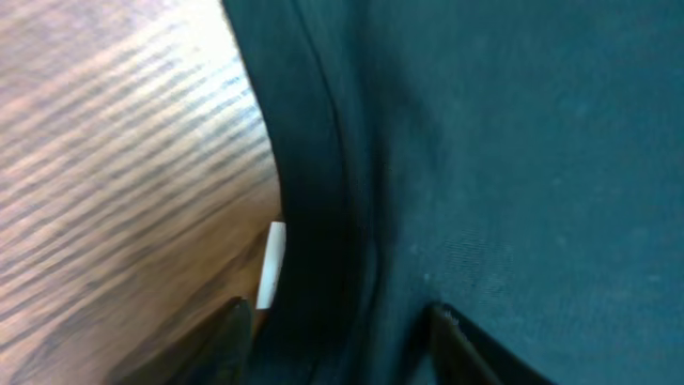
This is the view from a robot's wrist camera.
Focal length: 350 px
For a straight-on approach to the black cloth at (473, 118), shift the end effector 1.7in to the right and 1.7in up.
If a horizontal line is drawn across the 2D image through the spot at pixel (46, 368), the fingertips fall above it.
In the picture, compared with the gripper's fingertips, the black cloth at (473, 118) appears higher.
